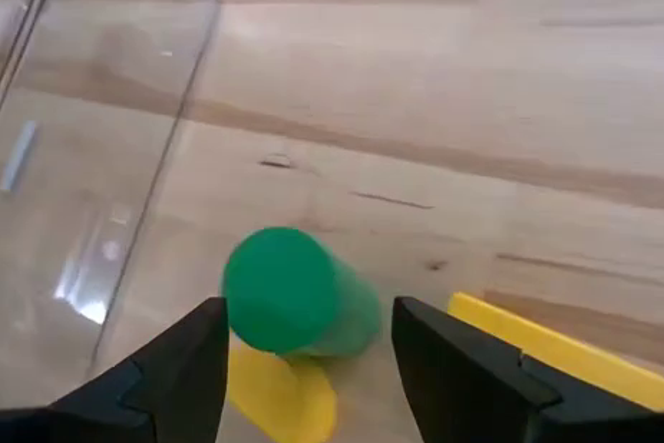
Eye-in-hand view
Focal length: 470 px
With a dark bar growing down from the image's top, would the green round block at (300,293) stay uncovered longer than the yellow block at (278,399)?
no
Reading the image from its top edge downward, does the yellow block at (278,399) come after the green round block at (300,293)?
yes
